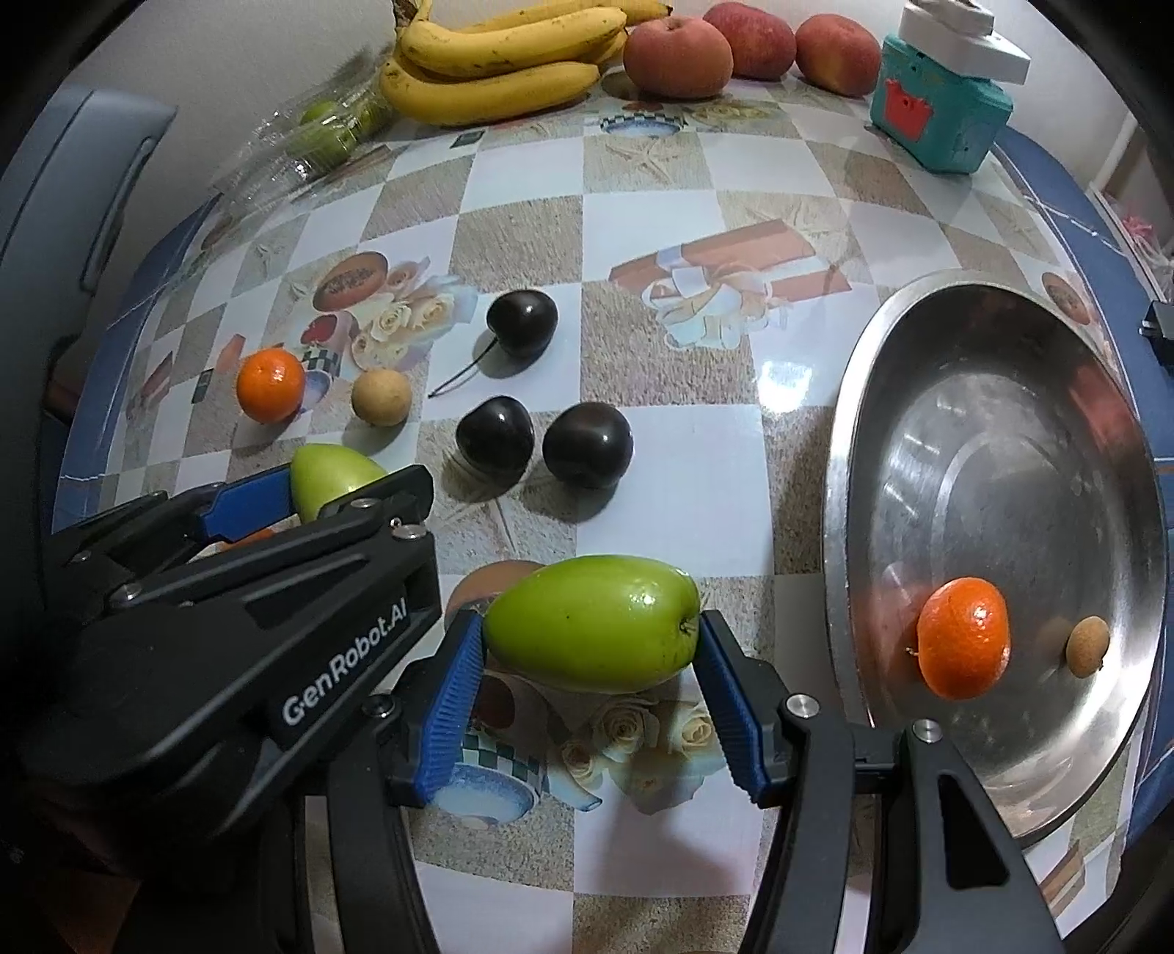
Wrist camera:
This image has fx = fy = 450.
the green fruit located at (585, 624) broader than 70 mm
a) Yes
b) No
b
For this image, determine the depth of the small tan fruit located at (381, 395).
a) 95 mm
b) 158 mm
b
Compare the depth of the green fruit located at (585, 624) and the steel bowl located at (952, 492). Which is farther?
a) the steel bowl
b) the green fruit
a
